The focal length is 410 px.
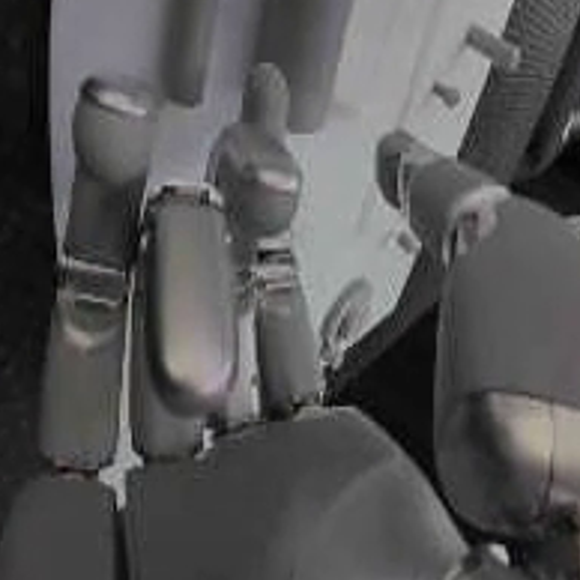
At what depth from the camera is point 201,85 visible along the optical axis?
0.418 feet

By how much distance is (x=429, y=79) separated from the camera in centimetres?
25.7

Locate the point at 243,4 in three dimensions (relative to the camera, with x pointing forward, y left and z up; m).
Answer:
(0.135, 0.019, 0.086)

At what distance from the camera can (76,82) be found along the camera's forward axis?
0.370 feet

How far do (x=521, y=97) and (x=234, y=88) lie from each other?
1.708 feet

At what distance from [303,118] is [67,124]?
0.289 feet

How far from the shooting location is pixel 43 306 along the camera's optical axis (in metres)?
0.16

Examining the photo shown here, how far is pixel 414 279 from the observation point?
543 millimetres

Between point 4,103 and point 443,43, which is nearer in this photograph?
point 4,103

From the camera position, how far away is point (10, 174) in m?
0.12

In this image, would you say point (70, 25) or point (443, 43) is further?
point (443, 43)

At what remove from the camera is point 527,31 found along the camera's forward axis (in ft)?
1.25

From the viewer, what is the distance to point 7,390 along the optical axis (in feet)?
0.54

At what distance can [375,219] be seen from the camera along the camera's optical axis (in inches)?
12.72

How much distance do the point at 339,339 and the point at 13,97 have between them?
0.30 meters

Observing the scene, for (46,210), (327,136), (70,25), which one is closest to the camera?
(70,25)

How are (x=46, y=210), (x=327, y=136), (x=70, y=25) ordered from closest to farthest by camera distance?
(x=70, y=25), (x=46, y=210), (x=327, y=136)

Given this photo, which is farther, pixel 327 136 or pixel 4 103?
pixel 327 136

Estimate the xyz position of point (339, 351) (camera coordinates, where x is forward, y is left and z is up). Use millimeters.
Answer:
(384, -47, -47)

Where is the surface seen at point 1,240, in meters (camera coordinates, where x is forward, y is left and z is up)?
(0.127, 0.107, 0.009)

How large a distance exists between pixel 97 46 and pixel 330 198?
17.3 cm

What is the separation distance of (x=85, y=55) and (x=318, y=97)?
8.7 centimetres

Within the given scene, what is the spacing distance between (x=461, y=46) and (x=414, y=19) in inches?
3.42
